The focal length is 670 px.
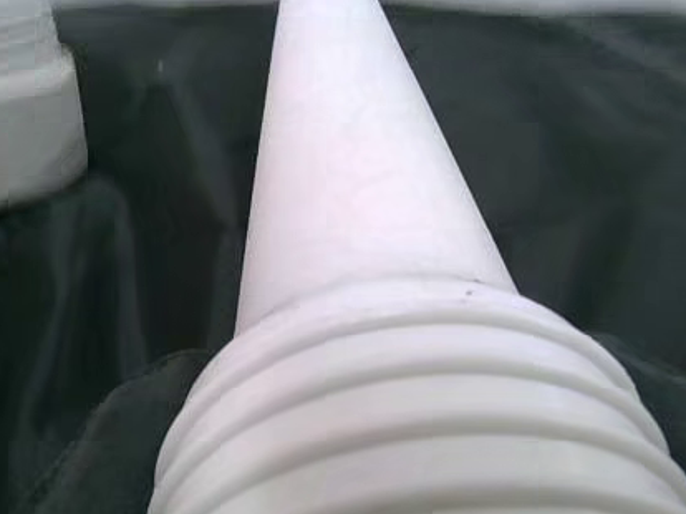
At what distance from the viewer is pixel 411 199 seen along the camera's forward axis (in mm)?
91

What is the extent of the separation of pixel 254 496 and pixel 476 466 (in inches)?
0.78

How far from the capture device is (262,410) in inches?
2.41

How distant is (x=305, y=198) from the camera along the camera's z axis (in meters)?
0.09

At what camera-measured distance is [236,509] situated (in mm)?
59

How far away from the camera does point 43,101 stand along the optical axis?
0.19m

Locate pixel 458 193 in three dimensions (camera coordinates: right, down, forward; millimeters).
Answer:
(17, -9, 100)

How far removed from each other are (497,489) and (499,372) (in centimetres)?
1.2

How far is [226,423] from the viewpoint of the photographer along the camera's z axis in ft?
0.20

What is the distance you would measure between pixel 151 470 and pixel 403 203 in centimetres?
4.6

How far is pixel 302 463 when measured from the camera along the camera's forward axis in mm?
59

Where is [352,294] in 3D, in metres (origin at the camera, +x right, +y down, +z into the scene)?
(0.001, 0.004, 0.066)

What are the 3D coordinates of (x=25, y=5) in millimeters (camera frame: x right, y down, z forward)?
(-88, -69, 187)

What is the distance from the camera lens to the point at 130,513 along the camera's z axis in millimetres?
62

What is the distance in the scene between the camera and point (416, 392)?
0.203 feet

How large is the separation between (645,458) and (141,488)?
4.9cm
